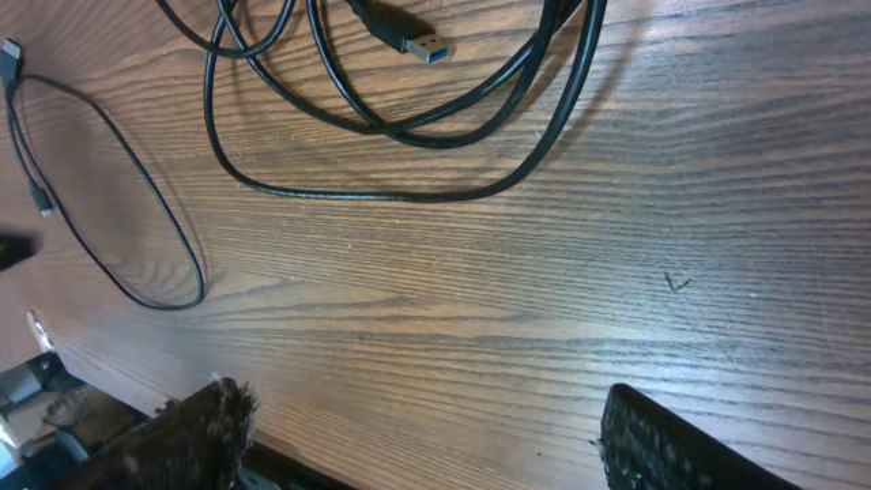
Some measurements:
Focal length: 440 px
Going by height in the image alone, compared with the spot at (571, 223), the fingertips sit lower.
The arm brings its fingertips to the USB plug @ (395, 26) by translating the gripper 2 cm to the left, 8 cm up and 13 cm forward.
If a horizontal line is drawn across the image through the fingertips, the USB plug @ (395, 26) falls above it.
